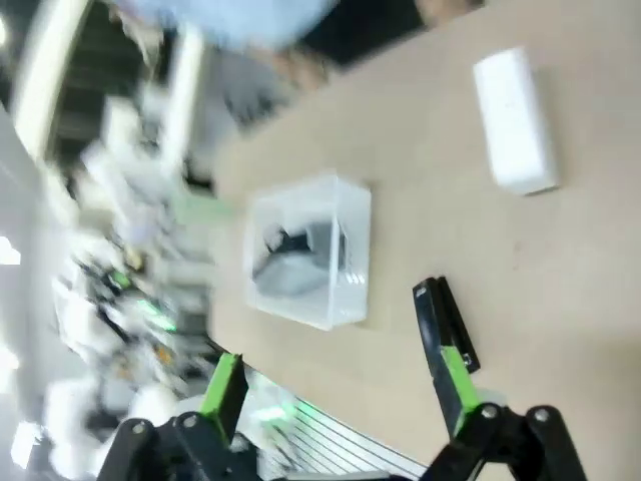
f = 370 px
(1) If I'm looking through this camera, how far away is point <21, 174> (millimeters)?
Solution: 3190 millimeters
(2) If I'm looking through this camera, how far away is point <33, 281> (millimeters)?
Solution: 3434 millimeters
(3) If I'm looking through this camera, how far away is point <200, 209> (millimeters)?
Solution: 954 millimeters
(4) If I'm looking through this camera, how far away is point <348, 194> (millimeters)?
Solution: 506 millimeters
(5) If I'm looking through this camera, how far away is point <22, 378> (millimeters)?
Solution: 2973 millimeters
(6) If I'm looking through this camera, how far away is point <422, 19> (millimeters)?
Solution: 509 millimeters
